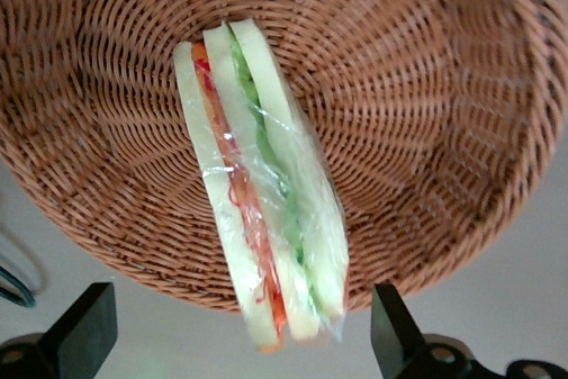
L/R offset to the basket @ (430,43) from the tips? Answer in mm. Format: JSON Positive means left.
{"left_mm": -90}

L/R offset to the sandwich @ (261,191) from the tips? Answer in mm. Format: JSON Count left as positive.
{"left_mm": -4}

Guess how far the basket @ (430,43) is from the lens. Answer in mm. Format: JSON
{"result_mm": 224}

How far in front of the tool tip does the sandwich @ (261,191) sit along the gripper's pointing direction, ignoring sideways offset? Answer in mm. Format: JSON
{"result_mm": 39}

